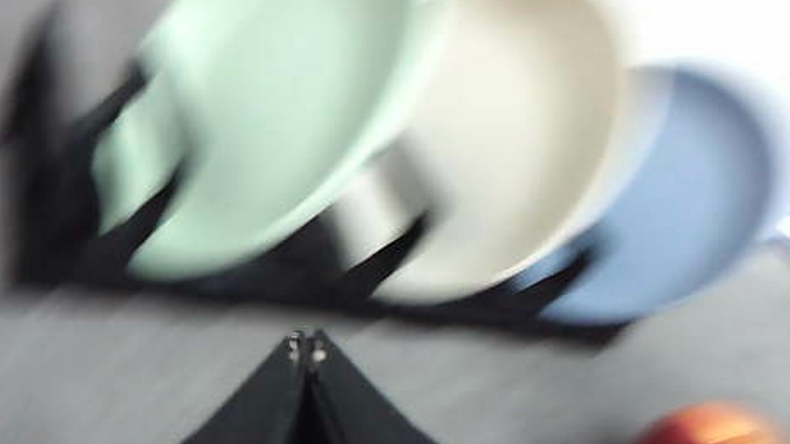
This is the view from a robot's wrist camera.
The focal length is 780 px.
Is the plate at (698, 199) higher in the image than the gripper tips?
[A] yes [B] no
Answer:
[A] yes
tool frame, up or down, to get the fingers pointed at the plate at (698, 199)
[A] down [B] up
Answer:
[A] down
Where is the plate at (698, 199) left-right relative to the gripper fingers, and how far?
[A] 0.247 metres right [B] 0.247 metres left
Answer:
[A] 0.247 metres right
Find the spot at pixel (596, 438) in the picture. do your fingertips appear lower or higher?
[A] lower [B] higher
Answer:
[B] higher
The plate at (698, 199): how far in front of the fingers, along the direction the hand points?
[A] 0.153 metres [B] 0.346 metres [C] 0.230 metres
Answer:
[B] 0.346 metres
